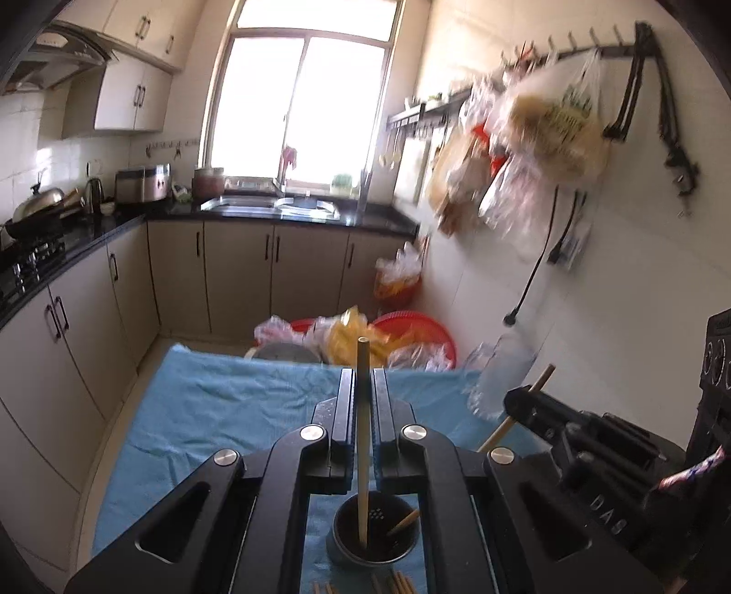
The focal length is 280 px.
How far would I have to move to get from the spot at <366, 245> to the spot at <351, 161> in a straight line? (in centimeters) 76.3
how much farther is the spot at <414, 107> compared to the spot at <163, 411>
(in centimeters) 75.9
Give me the range from the camera to the dark round holder at <376, 530>. (in centimeters) 22.3
Guess how far the spot at <391, 464> is from the lens. (in centimeters) 6.9
